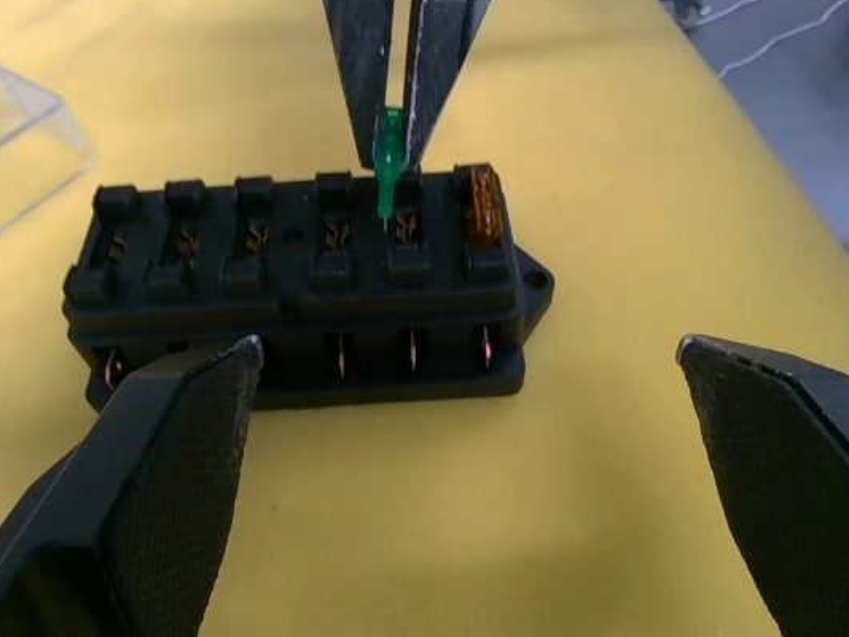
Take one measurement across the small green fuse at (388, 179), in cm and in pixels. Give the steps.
Real span ≈ 2.2 cm
Edges: (388, 107), (388, 220)
Span in pixels = 220 − 107 = 113 px
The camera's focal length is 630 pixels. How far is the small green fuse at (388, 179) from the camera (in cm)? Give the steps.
Depth = focal length × real span / span in pixels = 630 × 2.2 / 113 = 12.3 cm
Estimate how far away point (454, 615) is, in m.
0.104
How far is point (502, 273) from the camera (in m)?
0.116
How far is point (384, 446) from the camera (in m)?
0.125
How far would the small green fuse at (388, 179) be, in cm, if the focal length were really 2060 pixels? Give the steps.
Depth = focal length × real span / span in pixels = 2060 × 2.2 / 113 = 40.1 cm
